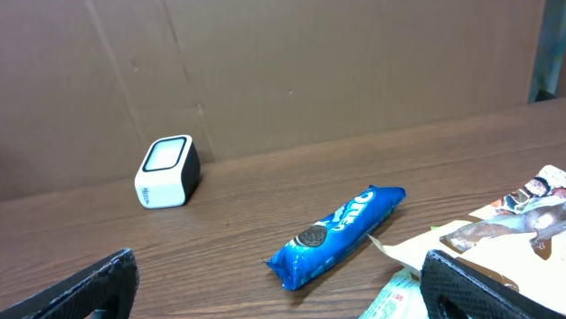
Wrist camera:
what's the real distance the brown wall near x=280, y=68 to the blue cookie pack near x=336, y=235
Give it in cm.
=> 36.9
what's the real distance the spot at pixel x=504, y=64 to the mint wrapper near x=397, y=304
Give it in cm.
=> 56.4
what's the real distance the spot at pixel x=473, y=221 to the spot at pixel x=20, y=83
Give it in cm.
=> 82.3
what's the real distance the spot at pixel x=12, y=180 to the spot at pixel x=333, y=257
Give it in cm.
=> 80.2
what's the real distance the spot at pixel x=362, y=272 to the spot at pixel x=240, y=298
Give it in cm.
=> 13.3
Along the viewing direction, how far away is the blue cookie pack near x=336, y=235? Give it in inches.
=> 12.6
